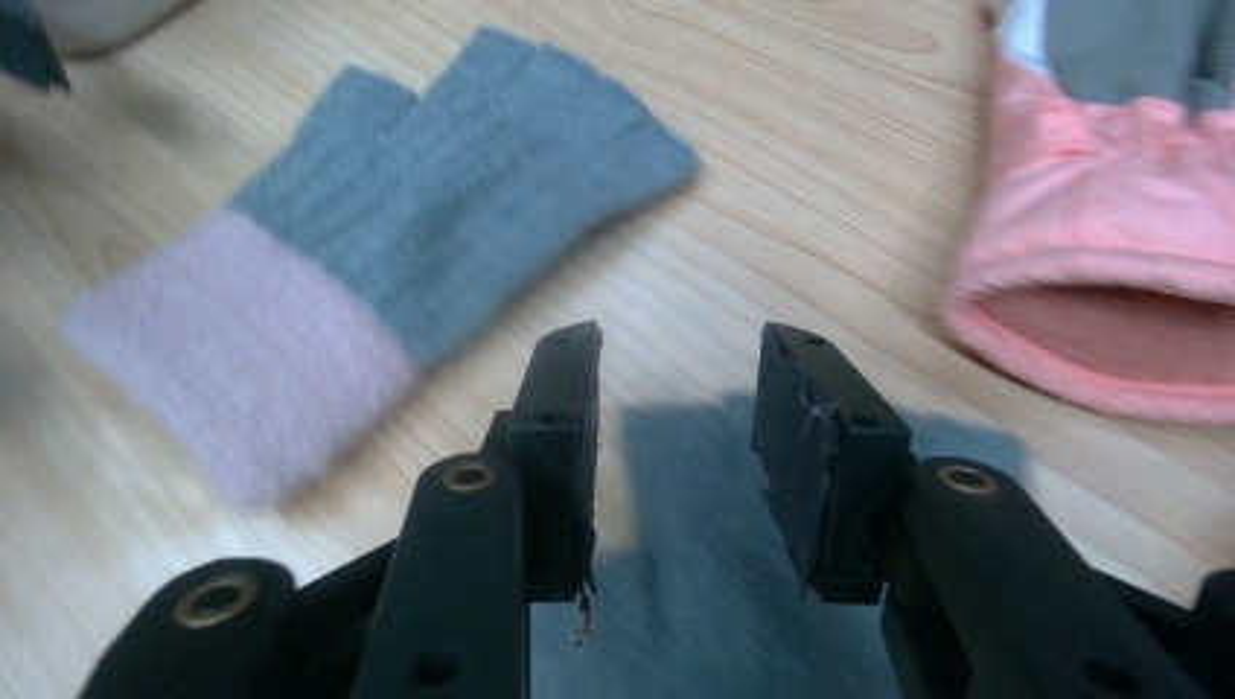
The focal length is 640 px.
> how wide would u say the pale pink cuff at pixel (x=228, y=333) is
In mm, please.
50mm
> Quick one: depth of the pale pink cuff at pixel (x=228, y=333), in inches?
6.1in
